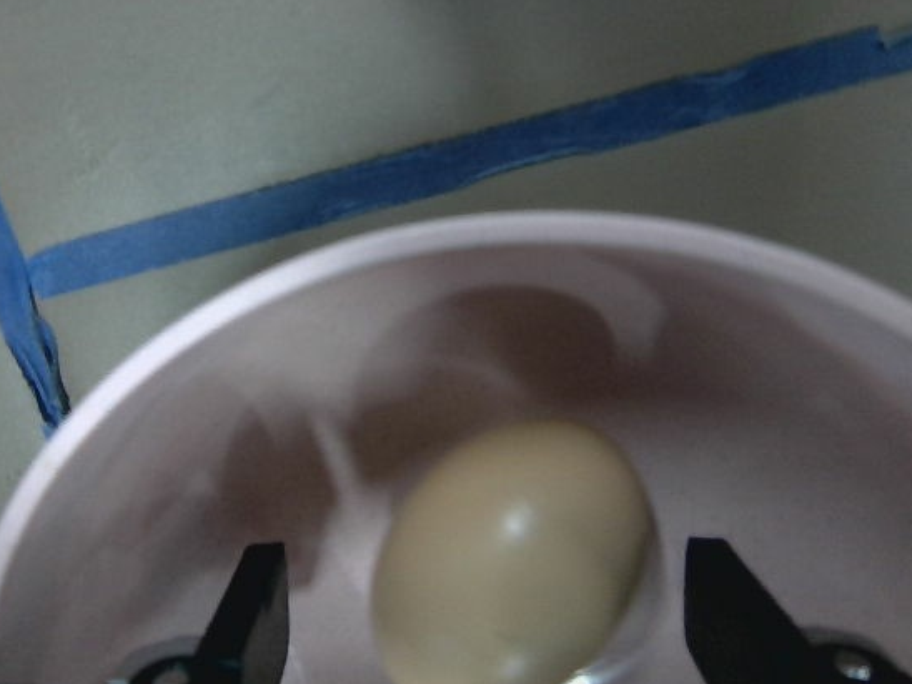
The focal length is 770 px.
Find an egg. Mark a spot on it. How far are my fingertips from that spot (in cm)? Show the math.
Where the fingertips would meet: pixel (482, 572), depth ≈ 16.0 cm
Egg: pixel (515, 550), depth ≈ 14.8 cm
Ahead = object depth - fingertip depth = 14.8 - 16.0 = -1.2 cm
Right of the fingertips ≈ 0.5 cm
Down from the fingertips ≈ -0.9 cm
Total distance = sqrt(ahead^2 + right^2 + down^2) = sqrt((-1.2)^2 + 0.5^2 + (-0.9)^2) = 1.6 cm
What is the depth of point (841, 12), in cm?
14.4
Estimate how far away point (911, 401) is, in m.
0.152
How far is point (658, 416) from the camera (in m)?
0.153
